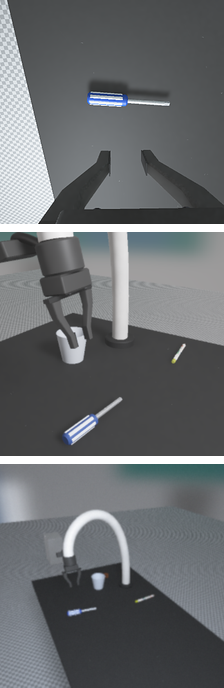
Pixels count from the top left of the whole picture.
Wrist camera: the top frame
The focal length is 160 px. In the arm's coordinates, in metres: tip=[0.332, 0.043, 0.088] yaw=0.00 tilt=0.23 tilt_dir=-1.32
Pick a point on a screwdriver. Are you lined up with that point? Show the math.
Screwdriver: pixel (118, 99)
Where the gripper would land: (114, 99)
Gap right in the picture: about 0.007 m
Gap up in the picture: about -0.001 m
Picture right, in the arm's axes = (cos(yaw), sin(yaw)) = (cos(0.00), sin(0.00)) = (1.000, 0.000)
Picture up, in the arm's axes = (-sin(yaw), cos(yaw)) = (0.000, 1.000)
Move = gap right * picture right + gap up * picture up = 0.007 * (1.000, 0.000) + (-0.001) * (0.000, 1.000) = (0.007, -0.001) m
New position = tip + move = (0.332, 0.043) + (0.007, -0.001) = (0.339, 0.042) m
Distance to move = sqrt(0.007^2 + (-0.001)^2) = 0.007 m
Lined up (within 0.02 m)? 0.007 < 0.02, so yes
